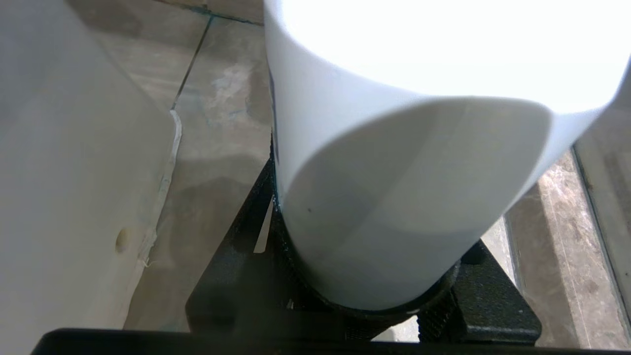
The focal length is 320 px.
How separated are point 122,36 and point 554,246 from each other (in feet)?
1.418

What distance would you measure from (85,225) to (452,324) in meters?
0.187

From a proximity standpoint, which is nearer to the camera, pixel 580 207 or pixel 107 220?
pixel 107 220

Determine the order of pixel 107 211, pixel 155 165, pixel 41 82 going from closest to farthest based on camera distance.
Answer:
pixel 41 82 → pixel 107 211 → pixel 155 165

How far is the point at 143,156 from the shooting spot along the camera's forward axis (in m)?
0.226

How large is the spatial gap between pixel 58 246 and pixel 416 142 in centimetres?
18.4

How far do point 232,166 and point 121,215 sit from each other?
98 millimetres

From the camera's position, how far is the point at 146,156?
0.758 ft

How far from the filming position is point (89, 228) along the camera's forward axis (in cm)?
17.6

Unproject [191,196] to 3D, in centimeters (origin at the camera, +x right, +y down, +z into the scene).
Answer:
(-10.4, 1.5, 26.2)

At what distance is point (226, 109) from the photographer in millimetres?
305

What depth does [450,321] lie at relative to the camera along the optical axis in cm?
7.5

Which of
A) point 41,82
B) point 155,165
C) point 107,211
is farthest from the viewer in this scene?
point 155,165

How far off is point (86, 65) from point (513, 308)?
205 mm

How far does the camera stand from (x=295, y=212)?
0.066m

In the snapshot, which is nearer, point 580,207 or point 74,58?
point 74,58

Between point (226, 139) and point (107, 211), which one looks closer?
point (107, 211)

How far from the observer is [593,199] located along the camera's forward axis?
26.7cm

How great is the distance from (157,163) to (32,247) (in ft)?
0.377

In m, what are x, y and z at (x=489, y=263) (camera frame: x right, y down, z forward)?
(0.046, 0.023, 0.085)

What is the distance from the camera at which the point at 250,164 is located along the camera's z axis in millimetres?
284

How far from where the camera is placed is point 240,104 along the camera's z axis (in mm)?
311

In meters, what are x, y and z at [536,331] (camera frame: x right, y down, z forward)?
(0.048, 0.034, 0.070)
